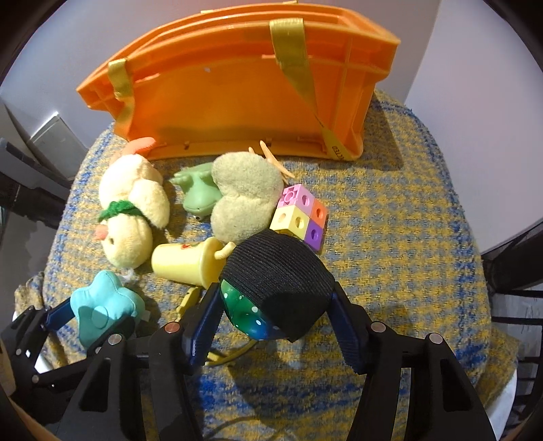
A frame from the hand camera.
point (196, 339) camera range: 6.8 cm.
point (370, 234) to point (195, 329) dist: 17.6 cm.
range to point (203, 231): 19.9 cm.
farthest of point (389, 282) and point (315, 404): Point (389, 282).
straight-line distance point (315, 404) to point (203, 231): 19.4 cm.
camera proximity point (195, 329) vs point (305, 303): Point (195, 329).
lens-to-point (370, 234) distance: 18.8 cm.
